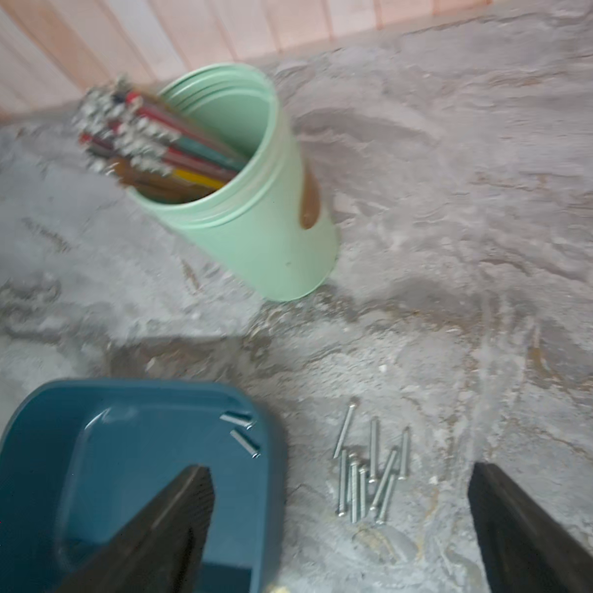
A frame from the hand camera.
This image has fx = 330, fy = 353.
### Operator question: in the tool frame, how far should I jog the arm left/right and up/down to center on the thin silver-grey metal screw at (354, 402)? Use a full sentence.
It's 0.3 in right and 4.6 in down in the gripper's frame.

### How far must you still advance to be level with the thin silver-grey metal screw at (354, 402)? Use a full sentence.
Projected onto the approach axis, the distance from the fingertips to the thin silver-grey metal screw at (354, 402) comes to 6.0 in.

